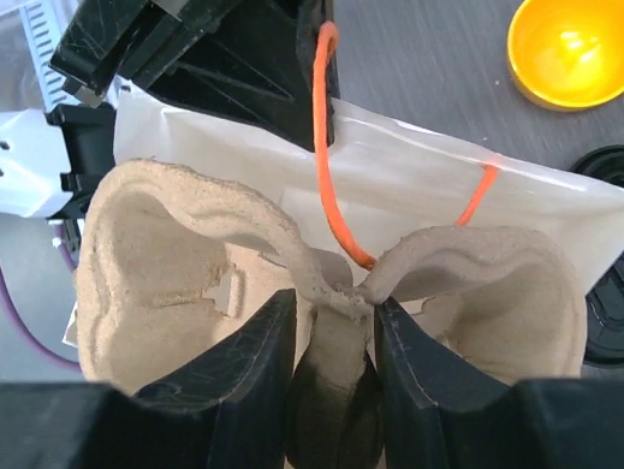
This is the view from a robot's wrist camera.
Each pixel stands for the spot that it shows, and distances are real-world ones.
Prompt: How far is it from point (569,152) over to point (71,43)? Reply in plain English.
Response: Best guess: 16.6 inches.

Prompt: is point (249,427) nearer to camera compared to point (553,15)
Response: yes

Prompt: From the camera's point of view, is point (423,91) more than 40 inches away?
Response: no

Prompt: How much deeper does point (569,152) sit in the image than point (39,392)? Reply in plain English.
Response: Something like 15.2 inches.

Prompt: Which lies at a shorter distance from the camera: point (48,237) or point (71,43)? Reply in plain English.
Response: Point (71,43) sits closer.

